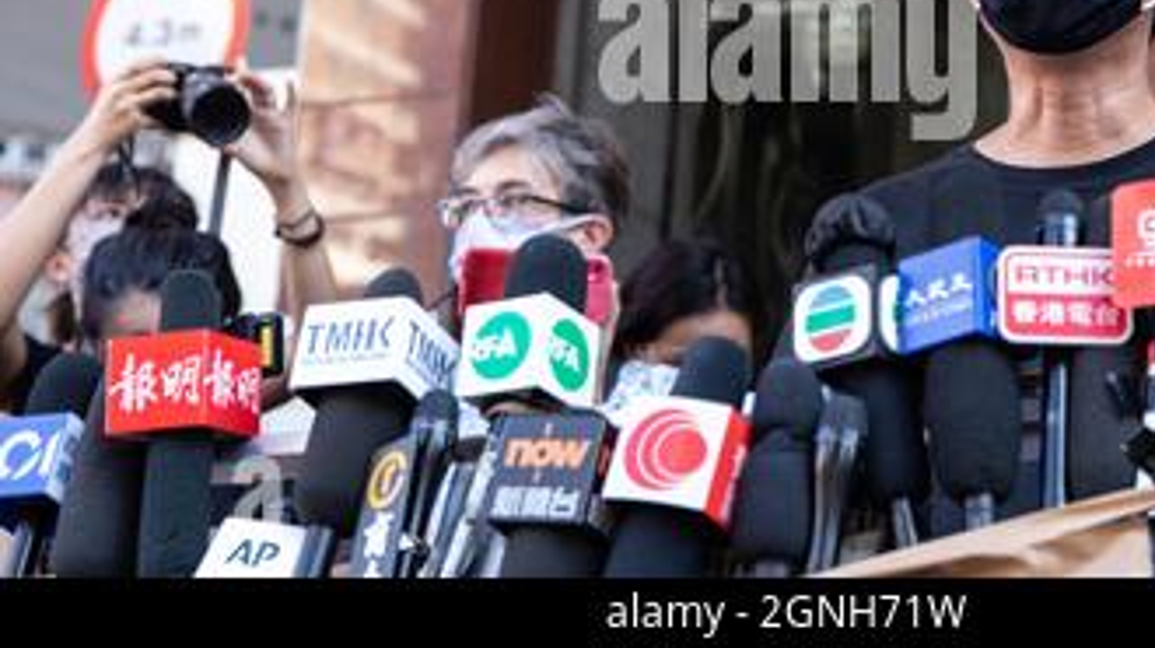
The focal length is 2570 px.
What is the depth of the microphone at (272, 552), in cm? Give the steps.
Edge pixels: (206, 547), (332, 547)
True span parallel to the image plane ≈ 11.5 cm
Span in pixels = 332 - 206 = 126 px
Distance = focal length * true span / span in pixels = 2570 * 11.5 / 126 = 234.6 cm
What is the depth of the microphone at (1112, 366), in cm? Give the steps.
Edge pixels: (1107, 196), (1089, 496)
True span parallel to the image plane ≈ 26.0 cm
Span in pixels = sqrt((1107 - 1089)^2 + (496 - 196)^2) = 301 px
Distance = focal length * true span / span in pixels = 2570 * 26.0 / 301 = 222.0 cm
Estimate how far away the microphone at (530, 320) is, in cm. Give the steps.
Edge pixels: (549, 233), (549, 403)
True span parallel to the image plane ≈ 15.5 cm
Span in pixels = 403 - 233 = 170 px
Distance = focal length * true span / span in pixels = 2570 * 15.5 / 170 = 234.3 cm
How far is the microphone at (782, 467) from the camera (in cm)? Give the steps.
Edge pixels: (788, 359), (767, 571)
True span parallel to the image plane ≈ 18.1 cm
Span in pixels = sqrt((788 - 767)^2 + (571 - 359)^2) = 213 px
Distance = focal length * true span / span in pixels = 2570 * 18.1 / 213 = 218.4 cm
